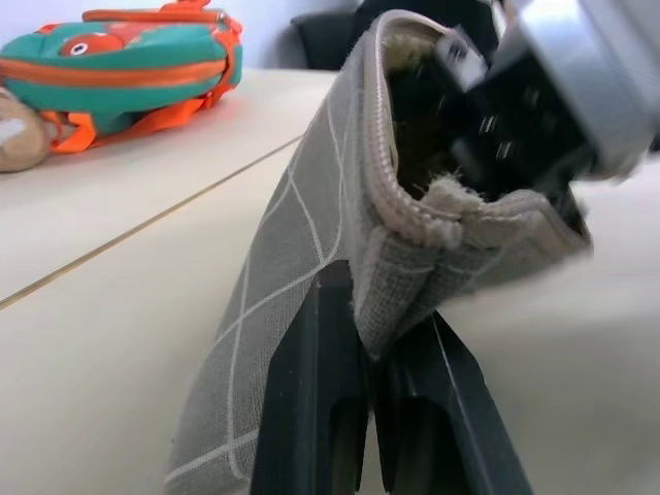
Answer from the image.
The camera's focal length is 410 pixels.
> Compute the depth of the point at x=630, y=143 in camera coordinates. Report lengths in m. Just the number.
0.097
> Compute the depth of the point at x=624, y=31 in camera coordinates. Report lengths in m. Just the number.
0.091
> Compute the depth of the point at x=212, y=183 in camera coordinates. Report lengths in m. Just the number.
0.326
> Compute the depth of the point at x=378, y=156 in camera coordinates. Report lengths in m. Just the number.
0.061
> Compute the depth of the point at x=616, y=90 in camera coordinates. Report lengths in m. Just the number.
0.092
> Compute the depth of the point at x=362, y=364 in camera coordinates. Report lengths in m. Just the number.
0.061
